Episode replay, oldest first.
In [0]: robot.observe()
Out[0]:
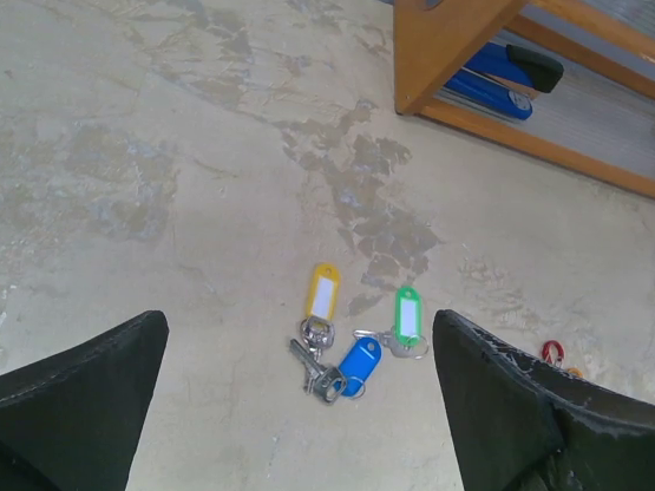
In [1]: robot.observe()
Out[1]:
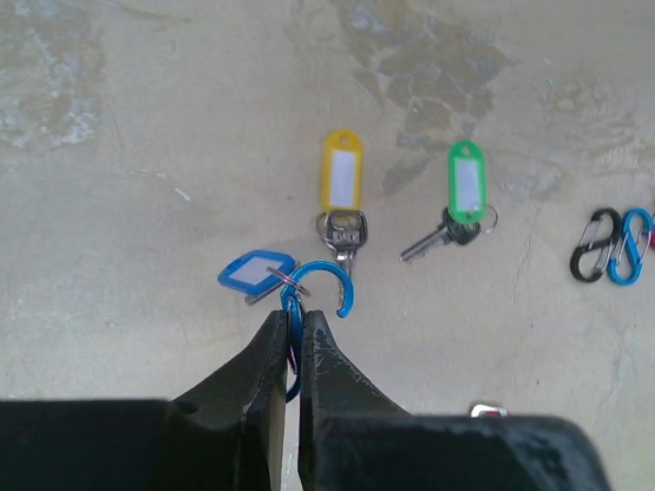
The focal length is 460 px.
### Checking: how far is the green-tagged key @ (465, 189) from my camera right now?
26.6 centimetres or so.

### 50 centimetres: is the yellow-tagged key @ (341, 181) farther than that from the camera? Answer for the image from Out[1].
No.

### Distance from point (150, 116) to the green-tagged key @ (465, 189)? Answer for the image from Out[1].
Roughly 17.5 centimetres.

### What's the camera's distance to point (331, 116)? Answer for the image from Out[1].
24.9 centimetres or so.

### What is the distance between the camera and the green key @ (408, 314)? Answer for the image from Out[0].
Looks like 37.1 centimetres.

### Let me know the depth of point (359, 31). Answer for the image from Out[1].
25.4 centimetres or so.

